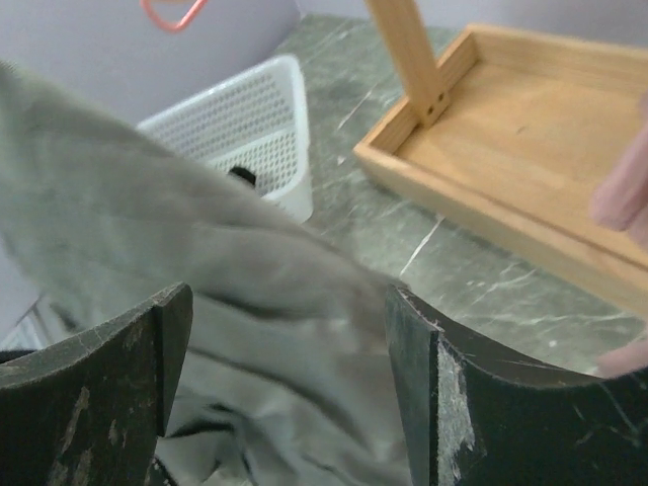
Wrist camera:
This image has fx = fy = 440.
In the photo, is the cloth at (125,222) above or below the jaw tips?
above

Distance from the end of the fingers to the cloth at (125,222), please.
13.9 centimetres

